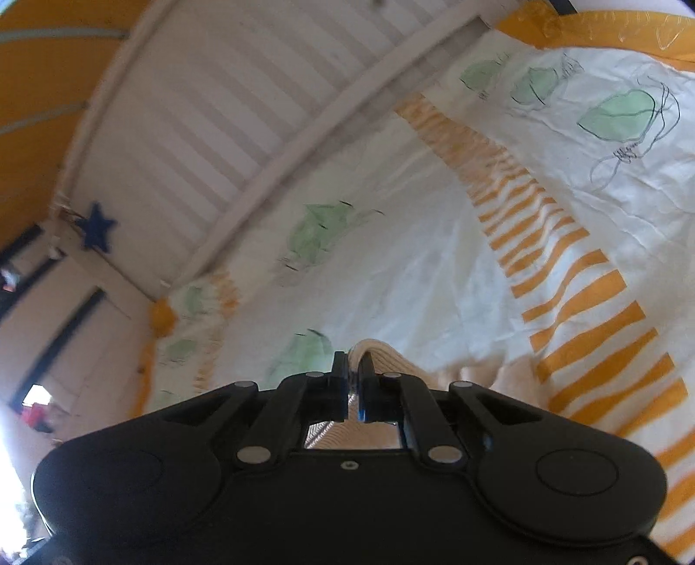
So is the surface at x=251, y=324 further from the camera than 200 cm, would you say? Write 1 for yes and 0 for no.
0
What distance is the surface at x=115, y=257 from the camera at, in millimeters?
About 1210 mm from the camera.
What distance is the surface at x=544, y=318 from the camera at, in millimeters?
Somewhere near 235 mm.
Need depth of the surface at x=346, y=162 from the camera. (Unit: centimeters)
I'd estimate 87.8 cm.
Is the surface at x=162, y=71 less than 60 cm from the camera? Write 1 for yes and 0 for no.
0
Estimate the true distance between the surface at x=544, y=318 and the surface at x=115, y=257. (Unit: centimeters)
Straight line: 160.4 cm.
